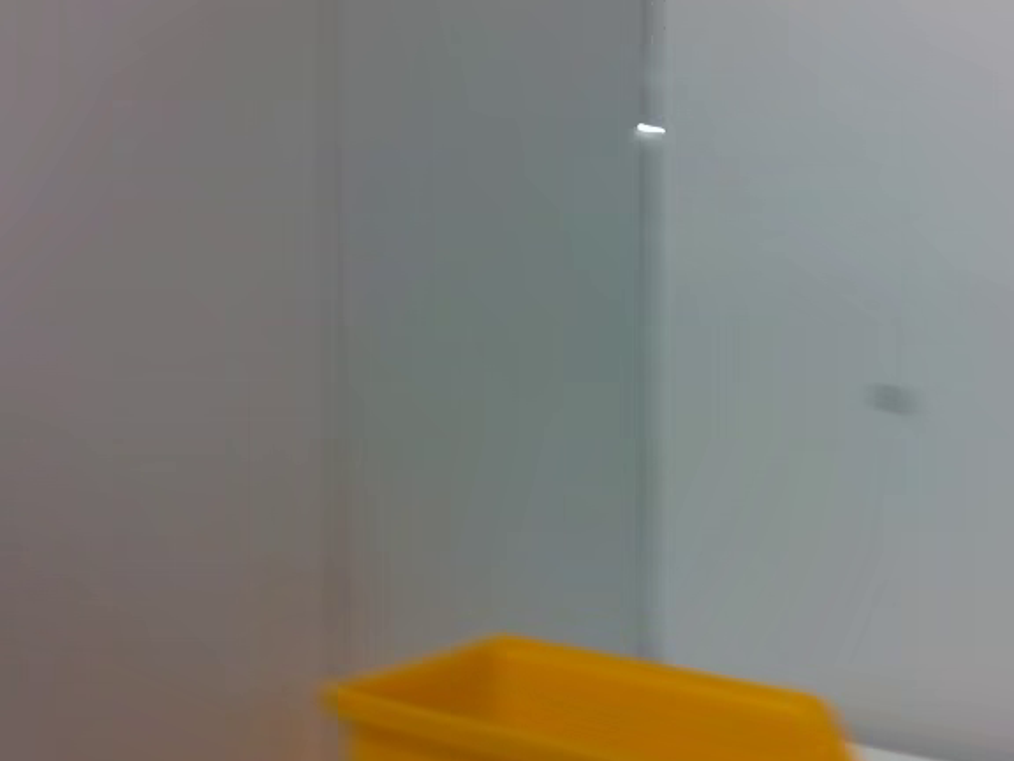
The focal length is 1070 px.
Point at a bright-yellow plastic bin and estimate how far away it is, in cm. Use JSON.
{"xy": [506, 735], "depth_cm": 42.0}
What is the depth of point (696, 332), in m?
0.916
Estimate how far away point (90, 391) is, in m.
0.457
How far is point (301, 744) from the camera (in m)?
0.573
